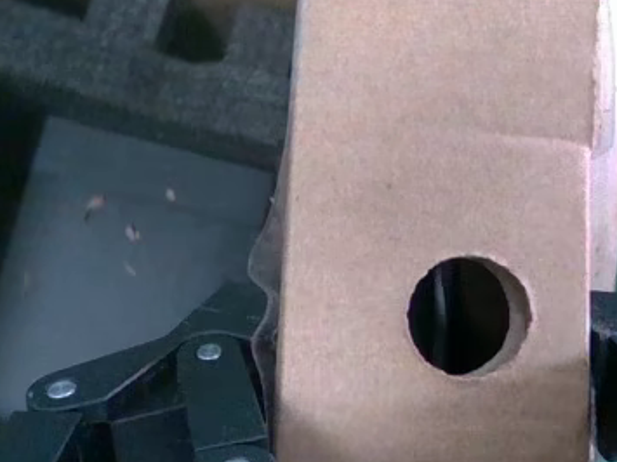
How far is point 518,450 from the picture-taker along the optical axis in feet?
0.39

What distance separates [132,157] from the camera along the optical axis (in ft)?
1.64

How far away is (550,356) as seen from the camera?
12.0 cm

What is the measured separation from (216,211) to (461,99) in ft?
1.29

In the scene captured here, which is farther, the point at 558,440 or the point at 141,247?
the point at 141,247

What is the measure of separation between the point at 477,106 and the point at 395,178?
0.059 feet

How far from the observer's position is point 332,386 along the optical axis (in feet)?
0.39

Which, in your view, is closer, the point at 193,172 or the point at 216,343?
the point at 216,343

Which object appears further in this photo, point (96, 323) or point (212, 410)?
point (96, 323)

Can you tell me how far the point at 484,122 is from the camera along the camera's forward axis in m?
0.12

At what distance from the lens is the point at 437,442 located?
0.12 metres

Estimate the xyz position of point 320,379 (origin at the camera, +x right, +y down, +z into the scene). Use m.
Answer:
(0.002, 0.023, 0.119)

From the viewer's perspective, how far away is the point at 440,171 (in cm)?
12.1

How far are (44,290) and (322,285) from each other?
16.11 inches

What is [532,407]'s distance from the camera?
120 mm

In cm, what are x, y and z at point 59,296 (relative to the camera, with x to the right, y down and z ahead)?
(-15.5, 4.1, 49.3)

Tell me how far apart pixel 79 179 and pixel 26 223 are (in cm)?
4.2

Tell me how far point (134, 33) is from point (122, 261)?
5.98 inches

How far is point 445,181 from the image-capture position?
121 millimetres

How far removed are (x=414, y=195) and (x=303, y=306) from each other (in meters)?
0.03

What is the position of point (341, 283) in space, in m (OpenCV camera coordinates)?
(0.005, 0.008, 0.119)
